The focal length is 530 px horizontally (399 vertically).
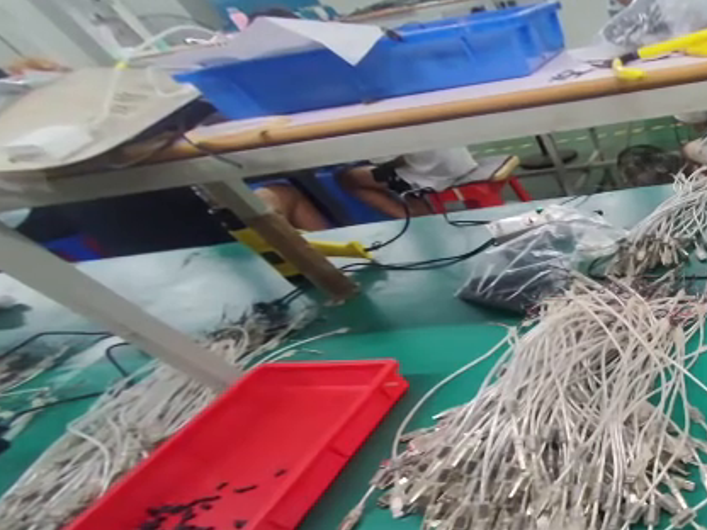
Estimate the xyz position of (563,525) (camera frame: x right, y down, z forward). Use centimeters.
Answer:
(15.5, 32.6, 47.2)

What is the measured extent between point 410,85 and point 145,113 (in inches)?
12.43

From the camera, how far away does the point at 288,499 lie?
720mm

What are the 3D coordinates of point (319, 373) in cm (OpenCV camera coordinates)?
(-6.0, 21.4, 96.2)

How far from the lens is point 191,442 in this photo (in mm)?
984

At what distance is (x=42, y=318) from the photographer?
2.021 metres

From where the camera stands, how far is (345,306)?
127.0 cm

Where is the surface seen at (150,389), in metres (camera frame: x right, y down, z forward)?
(-0.303, 0.284, 1.192)

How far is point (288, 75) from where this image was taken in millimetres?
702

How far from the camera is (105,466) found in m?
1.011

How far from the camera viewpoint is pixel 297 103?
28.37 inches

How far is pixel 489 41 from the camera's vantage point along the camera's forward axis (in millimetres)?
595

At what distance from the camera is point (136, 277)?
6.086 feet
